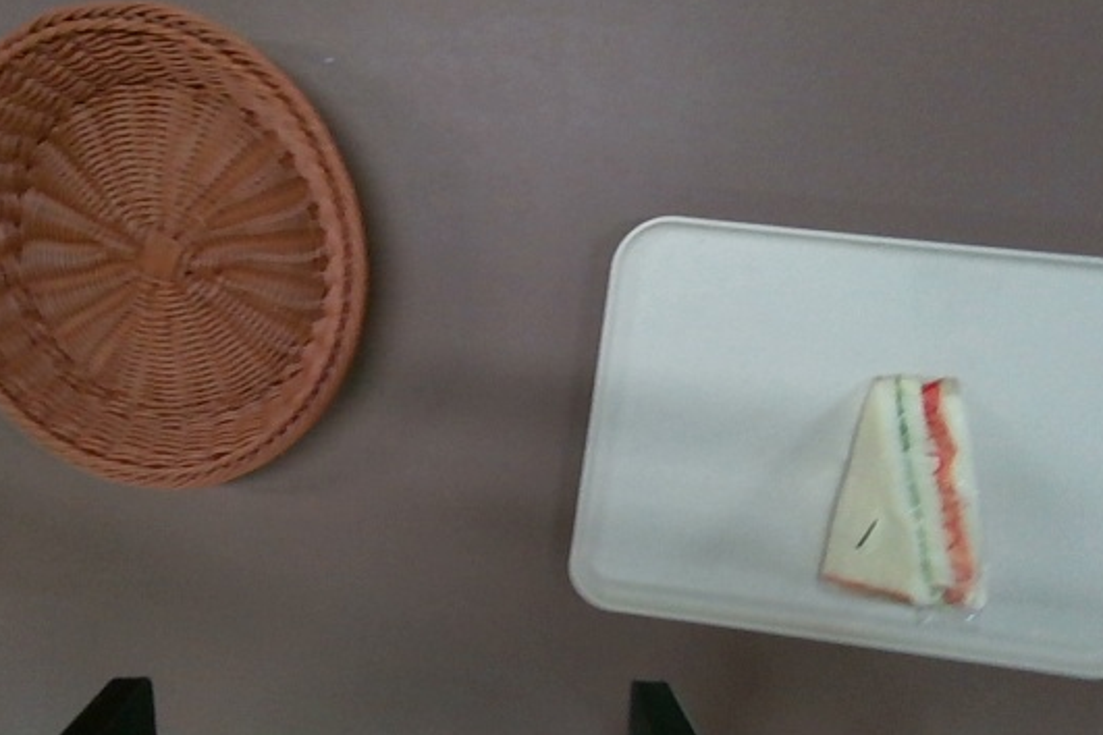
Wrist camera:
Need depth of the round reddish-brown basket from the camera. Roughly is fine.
53 cm

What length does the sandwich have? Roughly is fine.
15 cm

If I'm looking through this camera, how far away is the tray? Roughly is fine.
52 cm

